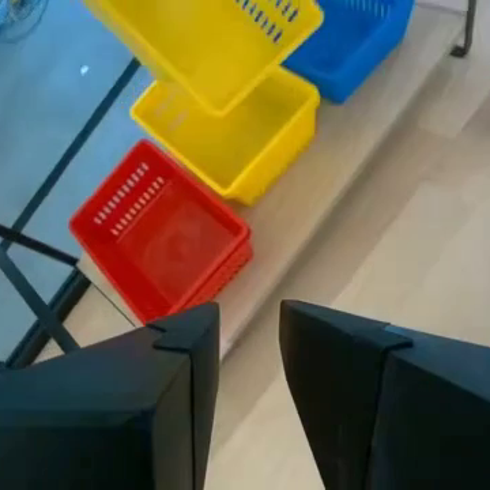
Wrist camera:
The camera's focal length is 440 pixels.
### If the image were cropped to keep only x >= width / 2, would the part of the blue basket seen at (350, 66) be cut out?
No

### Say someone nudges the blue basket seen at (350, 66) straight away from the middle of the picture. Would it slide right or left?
Right

